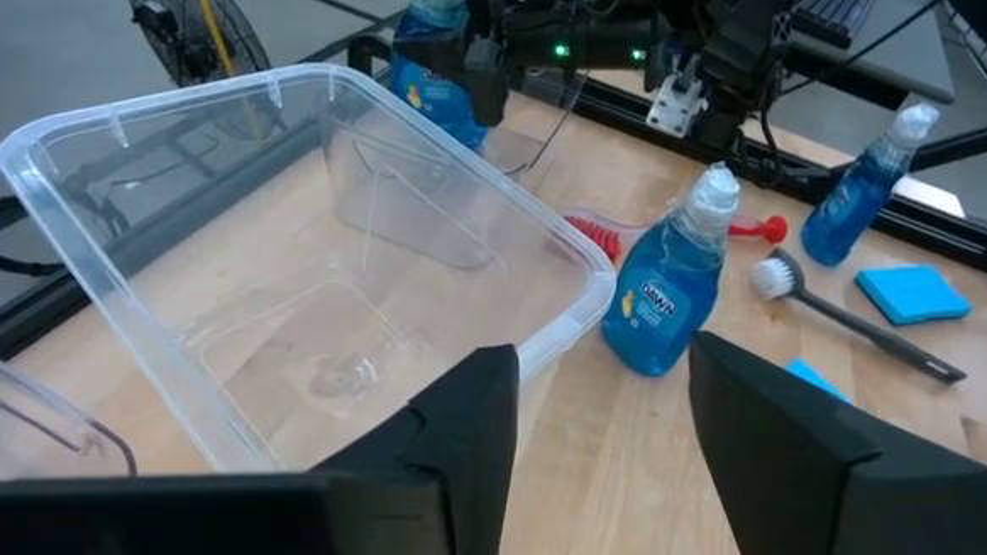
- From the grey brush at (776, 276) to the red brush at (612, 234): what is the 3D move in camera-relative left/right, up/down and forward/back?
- 15.1 cm to the left, then 3.8 cm up, then 0.7 cm back.
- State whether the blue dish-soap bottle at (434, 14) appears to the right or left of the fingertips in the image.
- Left.
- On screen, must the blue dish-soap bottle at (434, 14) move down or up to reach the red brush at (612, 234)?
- Down.
